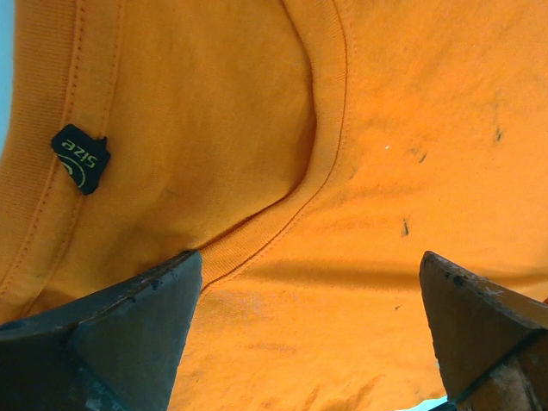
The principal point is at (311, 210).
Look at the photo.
- Where in 3D space is the black size tag, relative to the camera? Use the camera axes x right, y up, z backward and give the answer in m.
= (-0.068, 0.016, -0.109)
